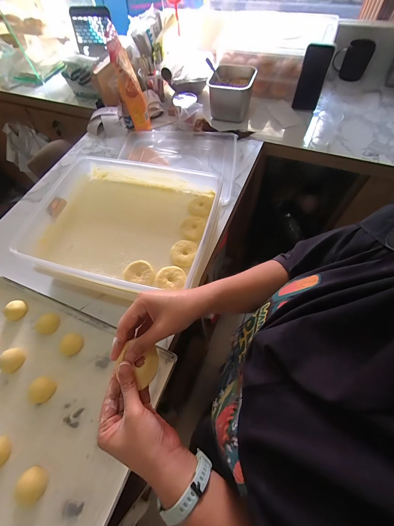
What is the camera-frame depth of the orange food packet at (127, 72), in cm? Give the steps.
Edges: (107, 23), (143, 131)
Actual span across the view ≈ 35.0 cm
Span in pixels = √((143 - 107)² + (131 - 23)²) = 114 px
Focal length ≈ 230 px
Depth = focal length · actual span / span in pixels = 230 · 35.0 / 114 = 70.6 cm
